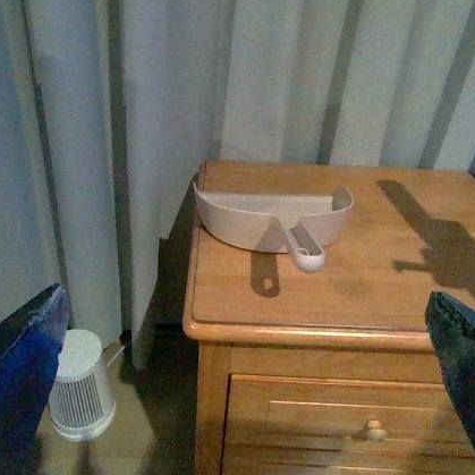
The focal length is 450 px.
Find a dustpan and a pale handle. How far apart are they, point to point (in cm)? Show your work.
Dustpan: pixel (260, 222), depth ≈ 55.4 cm
Pale handle: pixel (373, 426), depth ≈ 57.6 cm
Difference across the image ≈ 30.2 cm
Depth difference = 57.6 - 55.4 = 2.2 cm
Total distance = √(difference across the image² + depth difference²) = √(30.2² + 2.2²) = 30.3 cm
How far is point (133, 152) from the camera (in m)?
0.728
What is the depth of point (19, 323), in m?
0.084
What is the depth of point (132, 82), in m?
0.664
